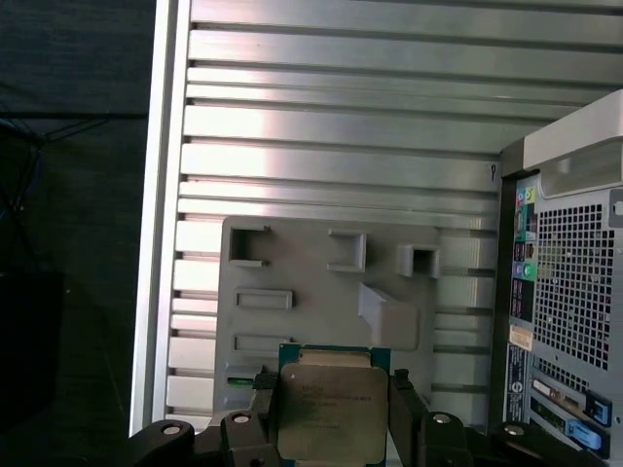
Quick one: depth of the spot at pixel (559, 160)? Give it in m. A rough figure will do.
0.29 m
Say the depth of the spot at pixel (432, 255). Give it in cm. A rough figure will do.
36 cm
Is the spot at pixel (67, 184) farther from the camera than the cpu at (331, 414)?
yes
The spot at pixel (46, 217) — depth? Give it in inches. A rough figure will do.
50 in
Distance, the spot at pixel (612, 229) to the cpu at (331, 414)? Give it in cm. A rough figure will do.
23 cm
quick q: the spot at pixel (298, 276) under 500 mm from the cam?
yes
